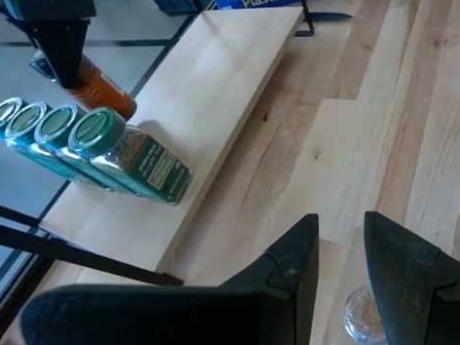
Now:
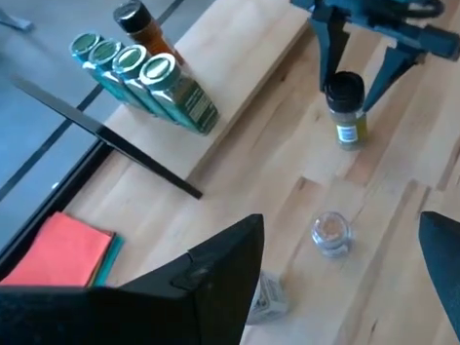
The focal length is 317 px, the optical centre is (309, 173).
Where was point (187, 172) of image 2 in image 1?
[157, 258]
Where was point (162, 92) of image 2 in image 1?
[102, 157]
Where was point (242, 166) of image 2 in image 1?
[230, 234]
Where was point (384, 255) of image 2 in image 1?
hidden
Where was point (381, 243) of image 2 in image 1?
hidden
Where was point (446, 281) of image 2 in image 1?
on the gripper
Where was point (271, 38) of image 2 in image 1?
[243, 72]
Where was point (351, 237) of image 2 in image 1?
hidden
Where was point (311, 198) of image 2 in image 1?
[329, 263]
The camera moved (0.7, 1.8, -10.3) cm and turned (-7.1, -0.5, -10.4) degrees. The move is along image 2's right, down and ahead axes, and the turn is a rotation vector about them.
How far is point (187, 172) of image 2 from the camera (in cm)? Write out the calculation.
In image 1: (157, 258)
Lens distortion: small
With the camera's turn undone = (157, 258) rotated by (7.1, 0.5, 10.4) degrees = (154, 189)
Parallax in x = 154 - 187 = -33 px
Pixels from centre = 154 - 309 = -155 px
Depth = (focal length * move right - pixels from centre * move ahead) / parallax = (317 * 0.7 - (-155) * (-10.3)) / (-33) = (221.9 - 1596.5) / (-33) = -1374.6 / (-33) = 41.7 cm
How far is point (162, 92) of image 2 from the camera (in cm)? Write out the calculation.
In image 1: (102, 157)
Lens distortion: small
With the camera's turn undone = (102, 157) rotated by (7.1, 0.5, 10.4) degrees = (111, 80)
Parallax in x = 111 - 162 = -51 px
Pixels from centre = 111 - 309 = -198 px
Depth = (focal length * move right - pixels from centre * move ahead) / parallax = (317 * 0.7 - (-198) * (-10.3)) / (-51) = (221.9 - 2039.4) / (-51) = -1817.5 / (-51) = 35.6 cm
